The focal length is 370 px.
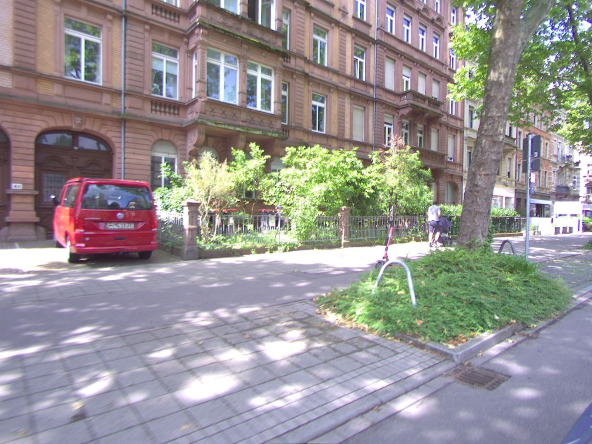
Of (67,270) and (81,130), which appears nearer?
(67,270)

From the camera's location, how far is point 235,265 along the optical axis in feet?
29.2

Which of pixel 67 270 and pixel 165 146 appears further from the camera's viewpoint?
pixel 165 146

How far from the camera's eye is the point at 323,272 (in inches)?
322

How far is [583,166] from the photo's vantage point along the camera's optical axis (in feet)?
170

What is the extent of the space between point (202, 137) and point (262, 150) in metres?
2.46

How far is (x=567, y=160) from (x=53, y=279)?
56760 mm

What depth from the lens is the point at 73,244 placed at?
27.0 ft

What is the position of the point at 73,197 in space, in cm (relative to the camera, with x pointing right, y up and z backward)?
(-512, 54, -868)

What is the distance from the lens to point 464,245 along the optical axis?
7.32 m

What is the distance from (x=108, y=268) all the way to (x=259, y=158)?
810cm

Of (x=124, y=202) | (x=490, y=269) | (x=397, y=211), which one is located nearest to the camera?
(x=490, y=269)

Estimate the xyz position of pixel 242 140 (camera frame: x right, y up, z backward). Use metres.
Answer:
(-2.31, 3.43, -16.11)

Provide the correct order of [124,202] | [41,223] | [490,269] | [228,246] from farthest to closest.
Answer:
1. [41,223]
2. [228,246]
3. [124,202]
4. [490,269]

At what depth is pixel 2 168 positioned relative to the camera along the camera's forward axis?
1272 cm

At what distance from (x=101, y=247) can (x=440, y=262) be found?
7.22 meters

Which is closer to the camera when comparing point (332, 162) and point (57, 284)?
point (57, 284)

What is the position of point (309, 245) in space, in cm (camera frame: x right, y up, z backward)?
(48, -75, -1246)

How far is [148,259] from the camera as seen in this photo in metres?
9.42

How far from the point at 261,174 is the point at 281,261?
22.3 feet

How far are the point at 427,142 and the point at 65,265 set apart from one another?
989 inches

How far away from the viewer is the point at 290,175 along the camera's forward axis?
12671mm

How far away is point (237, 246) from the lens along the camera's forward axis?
35.1 feet
